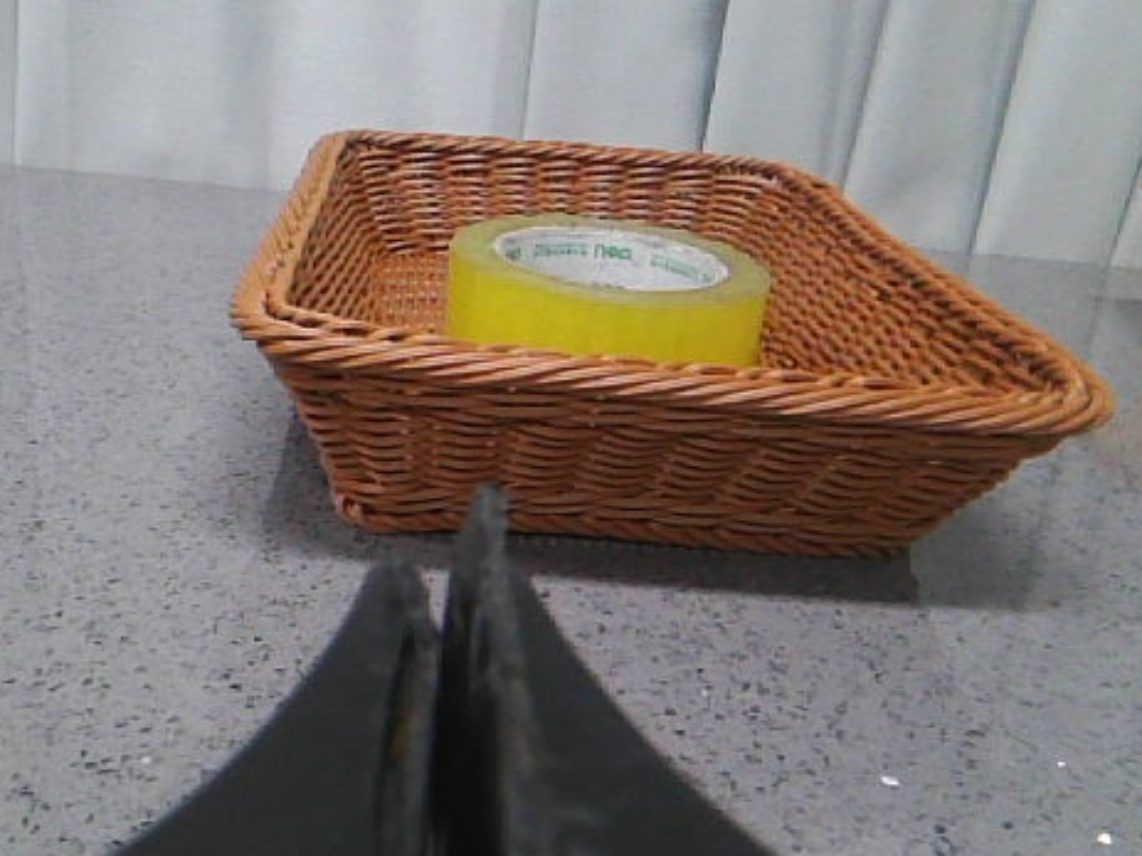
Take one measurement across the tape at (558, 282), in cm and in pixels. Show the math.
Real size ≈ 10.5 cm
Edges: (450, 270), (766, 304)
Size in pixels = sqrt((766 - 450)^2 + (304 - 270)^2) = 318 px
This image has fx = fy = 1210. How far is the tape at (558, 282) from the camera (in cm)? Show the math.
Depth = focal length * real size / size in pixels = 1210 * 10.5 / 318 = 40.0 cm
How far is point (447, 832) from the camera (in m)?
0.098
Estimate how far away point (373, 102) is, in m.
0.764
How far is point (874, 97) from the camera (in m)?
0.766
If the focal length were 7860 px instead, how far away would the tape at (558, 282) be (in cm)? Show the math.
Depth = focal length * real size / size in pixels = 7860 * 10.5 / 318 = 259.5 cm
